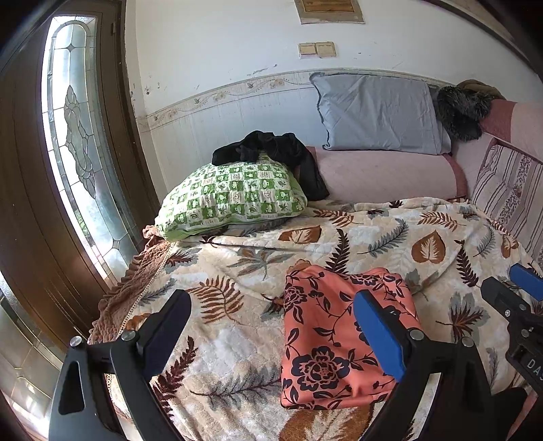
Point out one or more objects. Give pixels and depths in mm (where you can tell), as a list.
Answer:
- pink bolster (383, 173): 681 mm
- black garment (272, 152): 742 mm
- glass door (74, 142)
- green checked pillow (230, 200): 628 mm
- grey pillow (376, 115): 685 mm
- leaf-patterned blanket (237, 356): 305 mm

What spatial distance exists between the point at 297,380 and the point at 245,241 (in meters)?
0.437

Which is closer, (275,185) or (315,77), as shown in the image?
(275,185)

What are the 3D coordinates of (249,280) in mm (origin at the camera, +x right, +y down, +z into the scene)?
(-52, 114, 489)

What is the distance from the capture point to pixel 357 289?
358 mm

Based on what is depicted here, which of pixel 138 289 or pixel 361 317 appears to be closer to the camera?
pixel 361 317

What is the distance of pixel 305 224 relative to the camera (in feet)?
2.213

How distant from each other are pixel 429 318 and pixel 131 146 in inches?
55.30

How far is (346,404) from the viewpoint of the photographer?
207mm

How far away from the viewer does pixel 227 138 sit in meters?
0.979

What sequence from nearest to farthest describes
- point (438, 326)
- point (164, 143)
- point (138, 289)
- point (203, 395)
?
point (203, 395) < point (438, 326) < point (138, 289) < point (164, 143)

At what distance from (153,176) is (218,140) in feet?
1.510

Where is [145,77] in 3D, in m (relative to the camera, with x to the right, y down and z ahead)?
(-0.756, -0.934, 0.813)

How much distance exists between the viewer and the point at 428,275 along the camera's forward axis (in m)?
0.392

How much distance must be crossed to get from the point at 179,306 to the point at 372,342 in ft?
0.333

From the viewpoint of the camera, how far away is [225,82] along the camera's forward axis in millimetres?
819

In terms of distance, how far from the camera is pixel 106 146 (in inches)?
28.79

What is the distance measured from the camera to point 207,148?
1.026 metres
